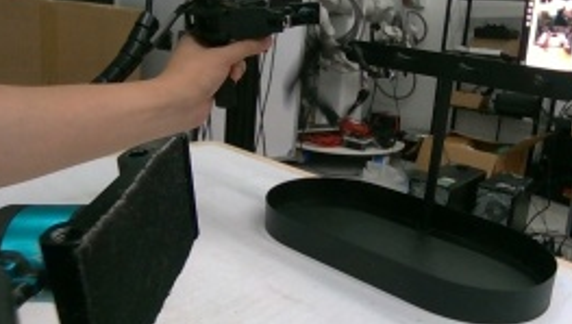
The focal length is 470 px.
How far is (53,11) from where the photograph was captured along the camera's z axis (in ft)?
5.752

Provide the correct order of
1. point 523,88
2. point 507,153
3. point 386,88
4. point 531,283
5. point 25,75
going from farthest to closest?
point 386,88 → point 507,153 → point 25,75 → point 531,283 → point 523,88

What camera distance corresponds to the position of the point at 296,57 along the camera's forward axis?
2551 mm

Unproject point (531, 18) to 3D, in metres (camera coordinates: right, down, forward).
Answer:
(0.867, -0.507, 1.567)

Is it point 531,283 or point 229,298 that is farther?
point 531,283

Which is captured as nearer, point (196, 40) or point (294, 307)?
point (294, 307)

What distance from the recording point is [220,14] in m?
0.441

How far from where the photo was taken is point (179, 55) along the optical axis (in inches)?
17.84

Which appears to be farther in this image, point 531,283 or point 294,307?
point 531,283

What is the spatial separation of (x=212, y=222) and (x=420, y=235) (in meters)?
0.221

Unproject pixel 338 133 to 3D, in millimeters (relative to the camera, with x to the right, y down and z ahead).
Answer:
(353, -190, 3125)

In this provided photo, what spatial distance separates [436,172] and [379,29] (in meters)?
2.846

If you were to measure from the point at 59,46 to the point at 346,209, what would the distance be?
5.295ft

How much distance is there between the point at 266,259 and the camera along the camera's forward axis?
430 mm

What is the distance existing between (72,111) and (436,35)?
3.325 metres

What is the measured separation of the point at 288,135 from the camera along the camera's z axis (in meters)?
2.655

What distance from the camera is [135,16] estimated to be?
198.2 cm

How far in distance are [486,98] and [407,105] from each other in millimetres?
652

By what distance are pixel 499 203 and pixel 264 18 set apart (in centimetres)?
150.6

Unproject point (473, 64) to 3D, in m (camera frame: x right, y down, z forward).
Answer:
(0.169, -0.088, 0.409)

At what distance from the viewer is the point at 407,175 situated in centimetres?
297.4

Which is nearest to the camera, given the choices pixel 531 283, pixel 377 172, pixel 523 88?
pixel 523 88

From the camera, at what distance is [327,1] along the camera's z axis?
293.4cm
